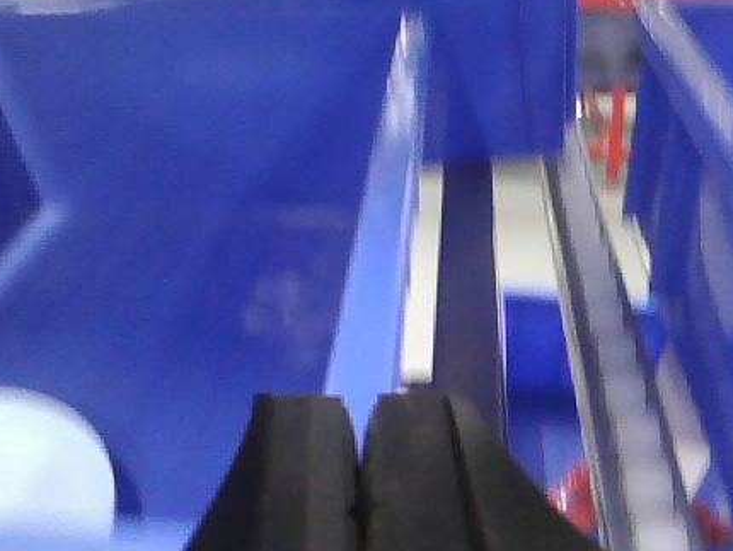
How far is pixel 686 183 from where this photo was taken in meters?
0.447

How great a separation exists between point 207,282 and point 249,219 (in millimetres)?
77

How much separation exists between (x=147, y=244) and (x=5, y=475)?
22.6 centimetres

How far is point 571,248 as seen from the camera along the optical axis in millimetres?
605

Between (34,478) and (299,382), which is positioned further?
(299,382)

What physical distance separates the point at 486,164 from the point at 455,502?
568 mm

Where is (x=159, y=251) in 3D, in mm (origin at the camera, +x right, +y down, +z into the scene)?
(-148, -17, 601)

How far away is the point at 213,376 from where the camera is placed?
1.600 ft

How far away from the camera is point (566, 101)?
63.2 centimetres

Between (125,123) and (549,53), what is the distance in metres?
0.310

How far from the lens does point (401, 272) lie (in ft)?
0.898

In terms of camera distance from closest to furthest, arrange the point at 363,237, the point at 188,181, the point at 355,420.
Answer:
the point at 355,420, the point at 363,237, the point at 188,181

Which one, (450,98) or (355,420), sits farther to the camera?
(450,98)

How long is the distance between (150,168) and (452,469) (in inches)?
22.18

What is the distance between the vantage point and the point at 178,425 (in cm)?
45.8

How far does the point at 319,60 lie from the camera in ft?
1.859

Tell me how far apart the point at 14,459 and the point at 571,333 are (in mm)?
328

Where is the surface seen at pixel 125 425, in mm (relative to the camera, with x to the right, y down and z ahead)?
(-131, 81, 462)

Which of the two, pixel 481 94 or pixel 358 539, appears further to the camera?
pixel 481 94

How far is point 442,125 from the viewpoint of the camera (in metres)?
0.620

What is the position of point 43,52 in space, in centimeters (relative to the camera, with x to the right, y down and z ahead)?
(-22.9, -15.8, 58.8)

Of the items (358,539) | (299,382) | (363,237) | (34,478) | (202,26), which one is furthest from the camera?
(202,26)

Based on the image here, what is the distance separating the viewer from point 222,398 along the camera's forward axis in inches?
18.61
